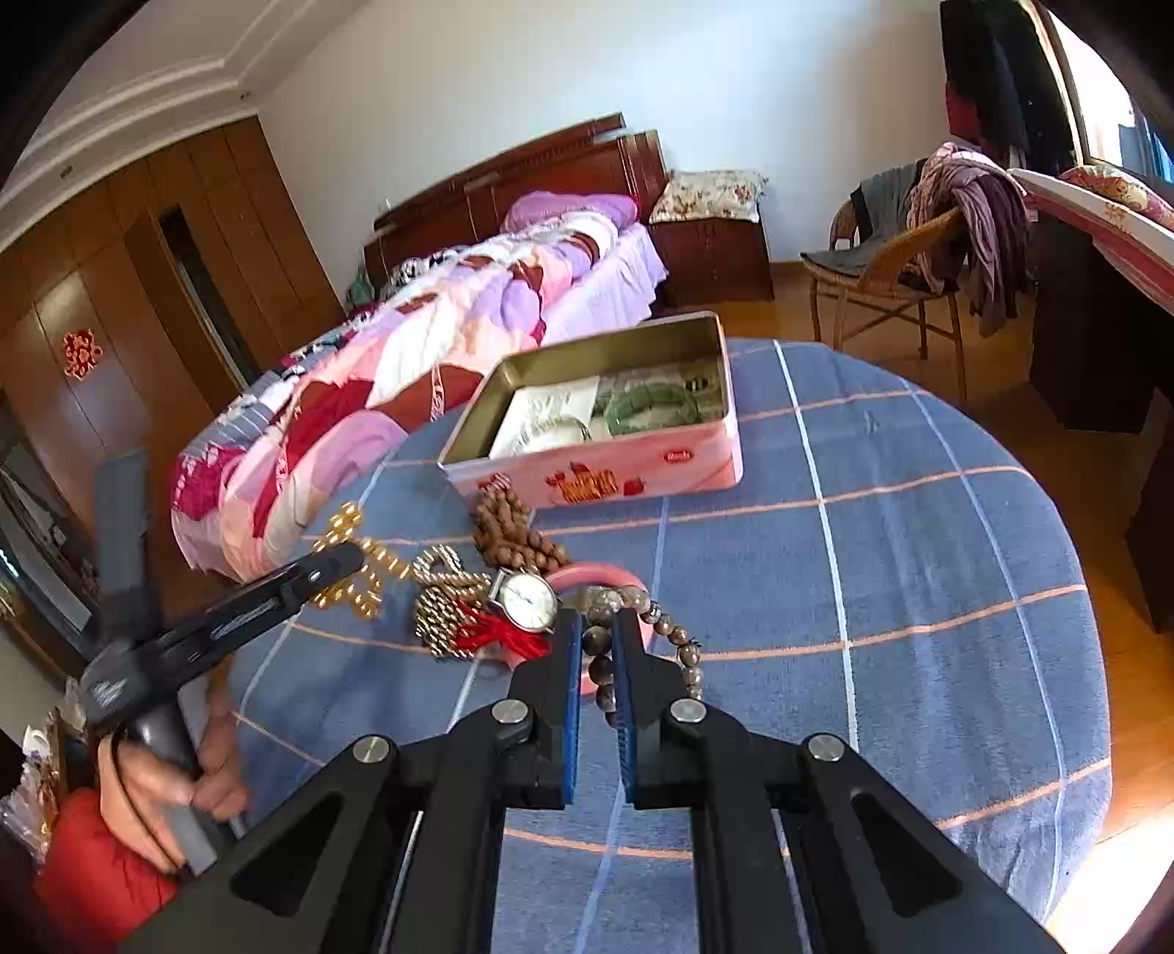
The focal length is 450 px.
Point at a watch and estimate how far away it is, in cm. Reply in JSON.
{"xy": [527, 601], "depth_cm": 21.9}
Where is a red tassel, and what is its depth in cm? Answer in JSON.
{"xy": [486, 627], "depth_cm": 21.4}
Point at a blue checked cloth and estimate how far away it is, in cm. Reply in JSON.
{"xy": [886, 584], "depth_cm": 17.7}
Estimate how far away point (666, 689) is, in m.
0.082
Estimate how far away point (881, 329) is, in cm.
138.5
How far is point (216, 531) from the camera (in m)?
1.006
